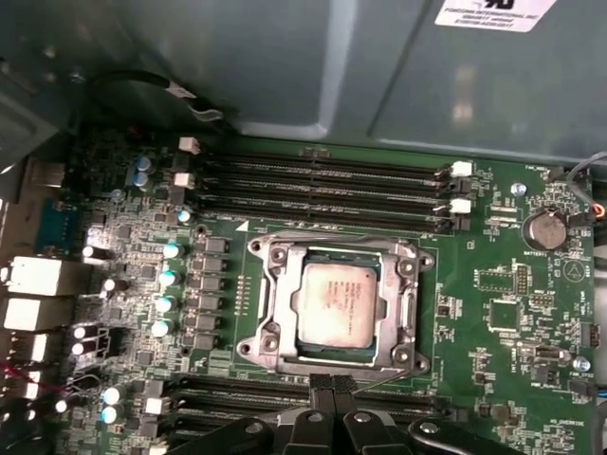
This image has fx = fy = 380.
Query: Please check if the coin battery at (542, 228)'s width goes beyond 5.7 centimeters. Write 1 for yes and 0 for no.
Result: 0
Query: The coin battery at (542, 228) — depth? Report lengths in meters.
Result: 0.206 meters.
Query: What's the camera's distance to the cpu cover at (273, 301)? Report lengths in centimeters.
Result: 20.0 centimeters.
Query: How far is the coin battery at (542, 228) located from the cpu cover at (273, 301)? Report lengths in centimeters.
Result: 15.4 centimeters.
